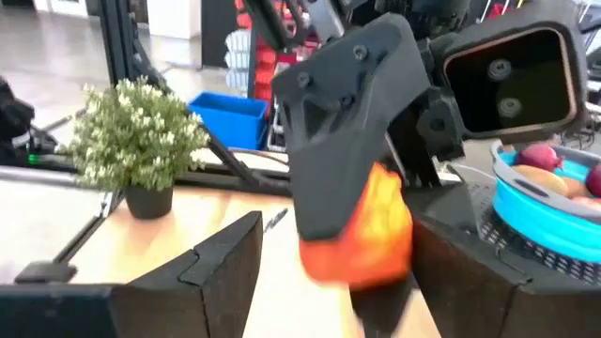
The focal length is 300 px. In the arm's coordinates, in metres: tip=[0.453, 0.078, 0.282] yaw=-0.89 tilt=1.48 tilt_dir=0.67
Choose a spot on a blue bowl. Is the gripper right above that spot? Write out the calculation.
Blue bowl: at (554, 221)
Going straight down, the gripper lands at: (331, 221)
Offset right in the picture ≈ 0.263 m
Offset up in the picture ≈ 0.167 m
Picture right, in the arm's axes = (cos(yaw), sin(yaw)) = (cos(-0.89), sin(-0.89)) = (0.629, -0.777)
Picture up, in the arm's axes = (-sin(yaw), cos(yaw)) = (0.777, 0.629)
Move = offset right · picture right + offset up · picture up = 0.263 · (0.629, -0.777) + 0.167 · (0.777, 0.629) = (0.295, -0.099) m
New position = tip + move = (0.453, 0.078) + (0.295, -0.099) = (0.748, -0.021) m
Length of the move = √(0.295² + (-0.099)²) = 0.311 m
Lined up (within 0.02 m)? 0.311 ≥ 0.02, so no
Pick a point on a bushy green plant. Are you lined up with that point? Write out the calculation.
Bushy green plant: at (138, 141)
Going straight down, the gripper lands at: (331, 221)
Offset right in the picture ≈ -0.219 m
Offset up in the picture ≈ 0.288 m
Picture right, in the arm's axes = (cos(yaw), sin(yaw)) = (cos(-0.89), sin(-0.89)) = (0.629, -0.777)
Picture up, in the arm's axes = (-sin(yaw), cos(yaw)) = (0.777, 0.629)
Move = offset right · picture right + offset up · picture up = -0.219 · (0.629, -0.777) + 0.288 · (0.777, 0.629) = (0.086, 0.351) m
New position = tip + move = (0.453, 0.078) + (0.086, 0.351) = (0.539, 0.429) m
Length of the move = √(0.086² + 0.351²) = 0.361 m
Lined up (within 0.02 m)? 0.361 ≥ 0.02, so no
